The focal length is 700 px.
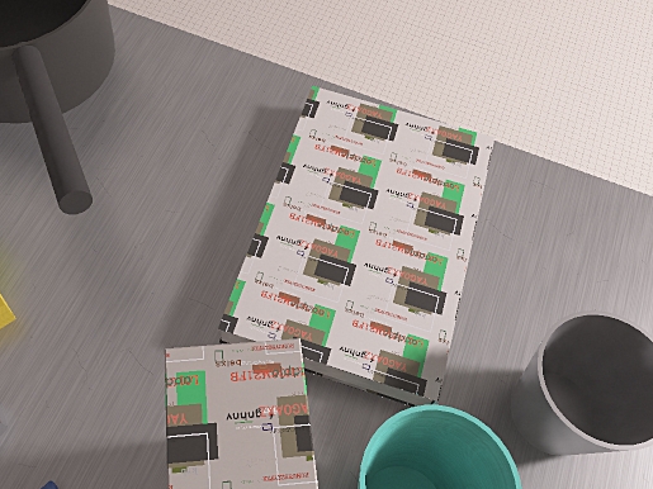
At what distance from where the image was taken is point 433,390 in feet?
1.657

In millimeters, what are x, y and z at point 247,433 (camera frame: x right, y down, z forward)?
(-35, 84, 312)

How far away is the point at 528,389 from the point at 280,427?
0.229 m

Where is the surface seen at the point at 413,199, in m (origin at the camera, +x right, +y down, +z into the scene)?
(0.071, -0.037, 0.576)

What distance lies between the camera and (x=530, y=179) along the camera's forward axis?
0.635 meters

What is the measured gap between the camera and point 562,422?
446 mm

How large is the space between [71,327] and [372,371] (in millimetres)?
229

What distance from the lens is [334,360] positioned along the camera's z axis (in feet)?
1.663

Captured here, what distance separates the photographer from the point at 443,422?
43.2 cm

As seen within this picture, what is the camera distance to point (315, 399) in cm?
52.3

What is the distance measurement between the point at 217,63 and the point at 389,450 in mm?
389

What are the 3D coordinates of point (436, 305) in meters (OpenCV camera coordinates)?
(0.082, 0.046, 0.535)

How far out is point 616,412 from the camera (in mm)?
513

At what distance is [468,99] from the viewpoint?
149.5 cm

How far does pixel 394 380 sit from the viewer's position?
505 millimetres
